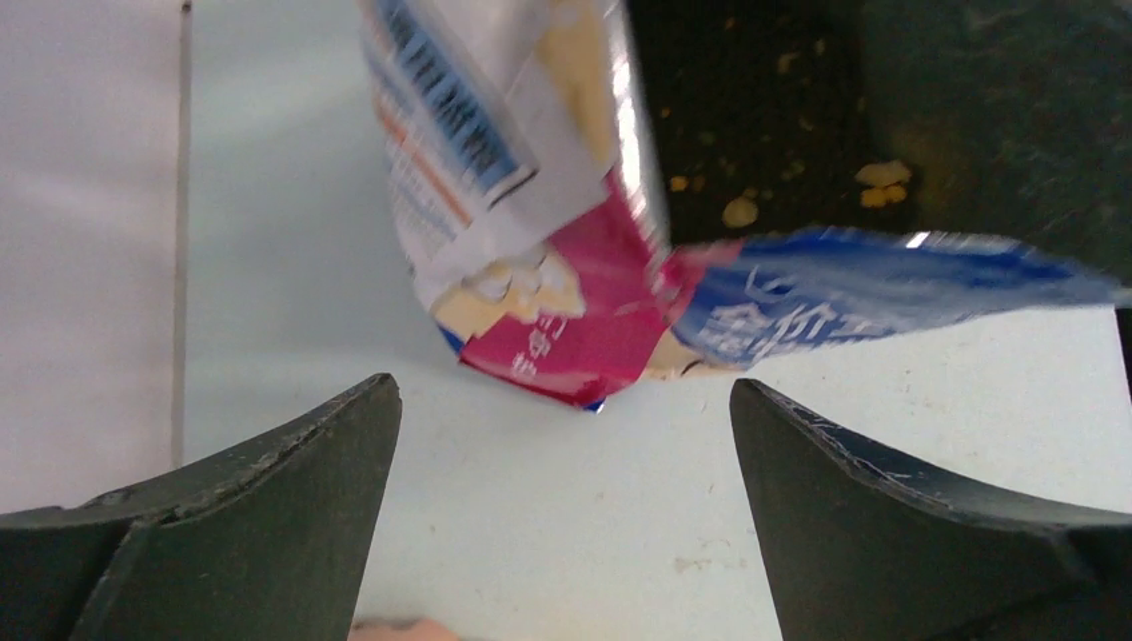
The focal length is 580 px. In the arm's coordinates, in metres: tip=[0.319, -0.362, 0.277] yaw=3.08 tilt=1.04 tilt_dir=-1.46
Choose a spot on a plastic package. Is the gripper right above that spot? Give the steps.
Plastic package: pixel (580, 310)
Going straight down, the gripper lands at: (675, 395)
Offset right in the picture ≈ -0.006 m
Offset up in the picture ≈ 0.028 m
Picture right, in the arm's axes = (cos(yaw), sin(yaw)) = (cos(3.08), sin(3.08)) = (-0.998, 0.062)
Picture up, in the arm's axes = (-sin(yaw), cos(yaw)) = (-0.062, -0.998)
Move = offset right · picture right + offset up · picture up = -0.006 · (-0.998, 0.062) + 0.028 · (-0.062, -0.998) = (0.004, -0.028) m
Target = tip + move = (0.319, -0.362) + (0.004, -0.028) = (0.323, -0.390) m
Distance to move = √(0.004² + (-0.028)²) = 0.028 m
Lined up (within 0.02 m)? 0.028 ≥ 0.02, so no
